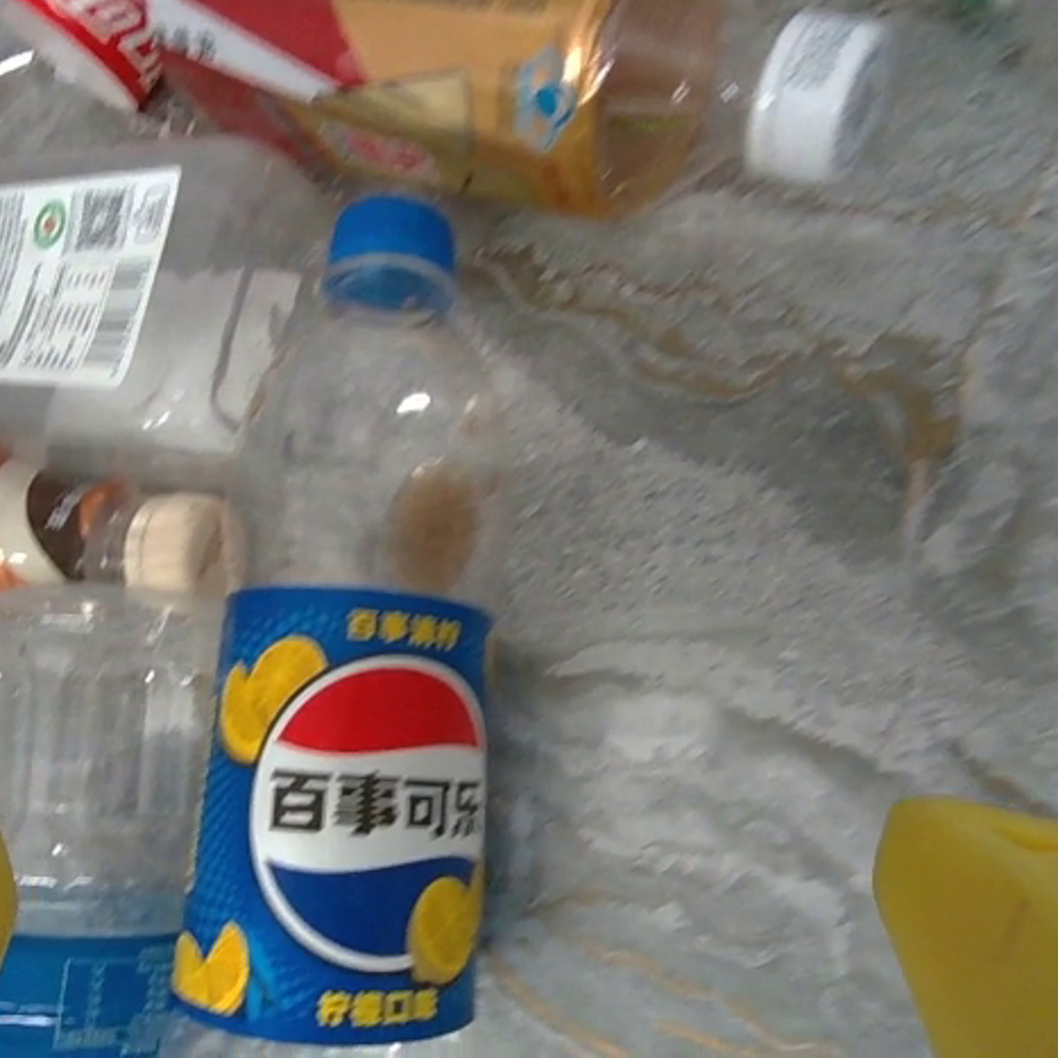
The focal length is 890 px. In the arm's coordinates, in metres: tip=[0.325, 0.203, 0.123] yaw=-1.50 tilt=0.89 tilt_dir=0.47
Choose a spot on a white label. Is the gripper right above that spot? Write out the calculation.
White label: at (46, 300)
Going straight down, the gripper lands at: (663, 844)
Error right in the image ≈ -0.137 m
Error up in the image ≈ 0.140 m
Image right, in the arm's axes = (cos(yaw), sin(yaw)) = (cos(-1.50), sin(-1.50)) = (0.071, -0.997)
Image up, in the arm's axes = (-sin(yaw), cos(yaw)) = (0.997, 0.071)
Move = error right × image right + error up × image up = -0.137 × (0.071, -0.997) + 0.140 × (0.997, 0.071) = (0.130, 0.147) m
Target = tip + move = (0.325, 0.203) + (0.130, 0.147) = (0.455, 0.350) m
Distance to move = √(0.130² + 0.147²) = 0.196 m
Lined up (within 0.02 m)? 0.196 ≥ 0.02, so no
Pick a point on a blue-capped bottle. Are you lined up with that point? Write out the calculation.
Blue-capped bottle: at (336, 886)
Going straight down, the gripper lands at: (663, 844)
Error right in the image ≈ -0.044 m
Error up in the image ≈ -0.006 m
Image right, in the arm's axes = (cos(yaw), sin(yaw)) = (cos(-1.50), sin(-1.50)) = (0.071, -0.997)
Image up, in the arm's axes = (-sin(yaw), cos(yaw)) = (0.997, 0.071)
Move = error right × image right + error up × image up = -0.044 × (0.071, -0.997) + (-0.006) × (0.997, 0.071) = (-0.009, 0.043) m
Target = tip + move = (0.325, 0.203) + (-0.009, 0.043) = (0.316, 0.246) m
Distance to move = √((-0.009)² + 0.043²) = 0.044 m
Lined up (within 0.02 m)? 0.044 ≥ 0.02, so no
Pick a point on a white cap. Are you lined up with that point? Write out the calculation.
White cap: at (816, 116)
Going straight down, the gripper lands at: (663, 844)
Error right in the image ≈ 0.053 m
Error up in the image ≈ 0.129 m
Image right, in the arm's axes = (cos(yaw), sin(yaw)) = (cos(-1.50), sin(-1.50)) = (0.071, -0.997)
Image up, in the arm's axes = (-sin(yaw), cos(yaw)) = (0.997, 0.071)
Move = error right × image right + error up × image up = 0.053 × (0.071, -0.997) + 0.129 × (0.997, 0.071) = (0.132, -0.044) m
Target = tip + move = (0.325, 0.203) + (0.132, -0.044) = (0.457, 0.159) m
Distance to move = √(0.132² + (-0.044)²) = 0.139 m
Lined up (within 0.02 m)? 0.139 ≥ 0.02, so no
